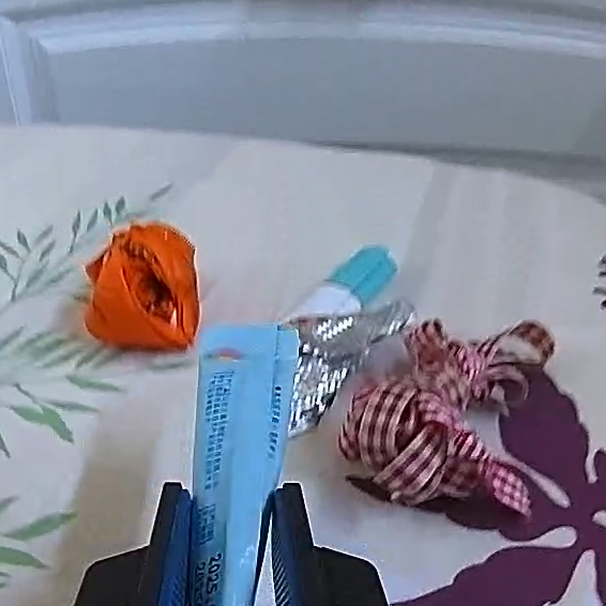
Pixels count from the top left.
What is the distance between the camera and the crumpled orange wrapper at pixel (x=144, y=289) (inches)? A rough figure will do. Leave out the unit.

9

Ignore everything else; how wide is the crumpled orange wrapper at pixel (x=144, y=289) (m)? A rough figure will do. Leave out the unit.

0.04

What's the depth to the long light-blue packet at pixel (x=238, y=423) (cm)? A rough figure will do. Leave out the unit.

13

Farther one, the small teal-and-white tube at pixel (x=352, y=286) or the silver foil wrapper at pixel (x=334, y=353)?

small teal-and-white tube

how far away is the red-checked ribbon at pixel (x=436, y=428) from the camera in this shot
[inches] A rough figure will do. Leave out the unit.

7

